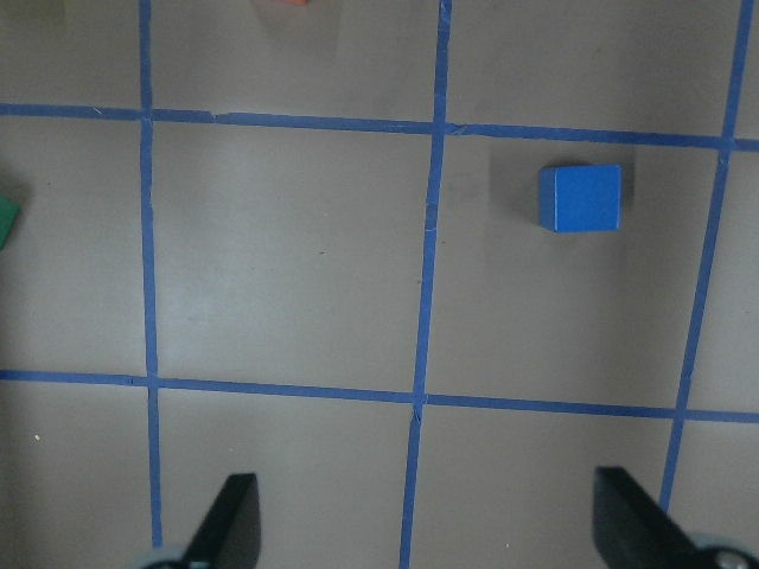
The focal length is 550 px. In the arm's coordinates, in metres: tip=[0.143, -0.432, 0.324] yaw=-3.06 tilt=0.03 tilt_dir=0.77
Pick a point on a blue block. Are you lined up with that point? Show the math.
Blue block: at (581, 196)
Going straight down, the gripper lands at: (407, 305)
Gap right in the picture ≈ 0.131 m
Gap up in the picture ≈ 0.089 m
Picture right, in the arm's axes = (cos(yaw), sin(yaw)) = (cos(-3.06), sin(-3.06)) = (-0.997, -0.082)
Picture up, in the arm's axes = (-sin(yaw), cos(yaw)) = (0.082, -0.997)
Move = gap right × picture right + gap up × picture up = 0.131 × (-0.997, -0.082) + 0.089 × (0.082, -0.997) = (-0.123, -0.099) m
Goal = tip + move = (0.143, -0.432) + (-0.123, -0.099) = (0.020, -0.531) m
Length of the move = √((-0.123)² + (-0.099)²) = 0.158 m
Lined up (within 0.02 m)? 0.158 ≥ 0.02, so no
